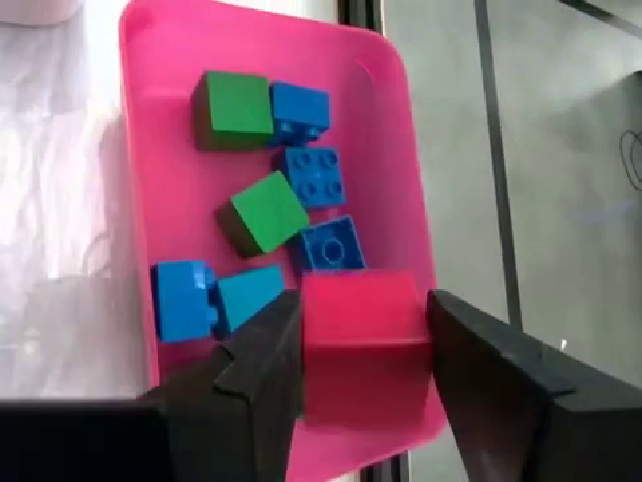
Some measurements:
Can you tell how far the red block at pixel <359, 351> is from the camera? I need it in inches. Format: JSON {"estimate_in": 3.7}
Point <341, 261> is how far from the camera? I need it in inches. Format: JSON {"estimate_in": 9.1}
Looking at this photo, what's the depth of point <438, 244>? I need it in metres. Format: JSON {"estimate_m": 1.457}
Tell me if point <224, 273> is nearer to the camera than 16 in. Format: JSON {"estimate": true}
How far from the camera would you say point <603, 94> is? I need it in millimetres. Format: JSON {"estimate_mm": 2160}
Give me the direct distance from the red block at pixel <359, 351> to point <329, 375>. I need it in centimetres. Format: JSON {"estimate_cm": 0.9}
